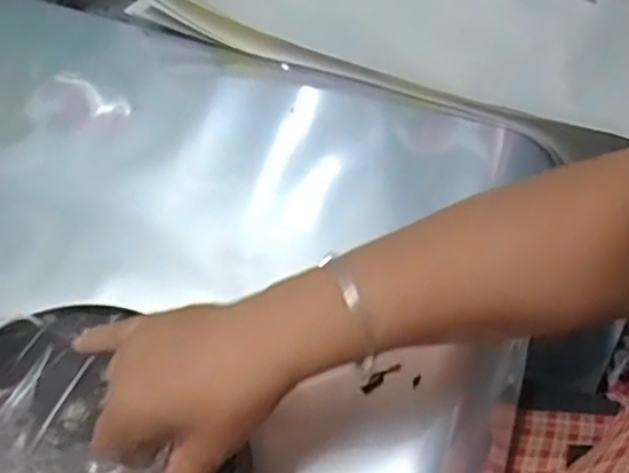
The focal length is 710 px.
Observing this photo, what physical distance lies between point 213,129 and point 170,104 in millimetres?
41

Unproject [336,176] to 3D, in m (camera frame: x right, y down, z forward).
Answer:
(0.019, -0.050, 0.584)

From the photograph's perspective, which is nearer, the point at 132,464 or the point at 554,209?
the point at 554,209

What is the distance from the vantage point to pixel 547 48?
1.851 feet

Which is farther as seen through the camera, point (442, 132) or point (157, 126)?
point (157, 126)

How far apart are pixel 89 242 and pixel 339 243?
0.21 m

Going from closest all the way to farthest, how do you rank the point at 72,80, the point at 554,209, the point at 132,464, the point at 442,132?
the point at 554,209 → the point at 132,464 → the point at 442,132 → the point at 72,80

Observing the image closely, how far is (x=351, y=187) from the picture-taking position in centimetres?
58.3

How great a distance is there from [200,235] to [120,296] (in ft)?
0.28

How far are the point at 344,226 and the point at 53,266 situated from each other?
251 mm

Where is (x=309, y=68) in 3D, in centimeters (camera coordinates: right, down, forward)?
(-0.3, -13.1, 54.3)

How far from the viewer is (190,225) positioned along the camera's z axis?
0.62 metres

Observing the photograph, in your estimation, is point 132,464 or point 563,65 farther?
point 563,65

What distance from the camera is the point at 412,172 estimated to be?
563 millimetres

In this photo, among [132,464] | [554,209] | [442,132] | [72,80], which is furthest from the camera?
[72,80]

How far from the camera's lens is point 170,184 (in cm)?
61.6

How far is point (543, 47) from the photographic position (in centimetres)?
56.4

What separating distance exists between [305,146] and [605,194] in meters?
0.30

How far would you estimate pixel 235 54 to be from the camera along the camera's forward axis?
1.843ft

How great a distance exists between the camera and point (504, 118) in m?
0.53

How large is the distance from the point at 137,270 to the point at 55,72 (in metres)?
0.18

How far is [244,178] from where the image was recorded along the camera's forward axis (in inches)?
23.87

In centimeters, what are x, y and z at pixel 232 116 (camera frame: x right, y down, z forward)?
(-6.8, -10.2, 59.4)
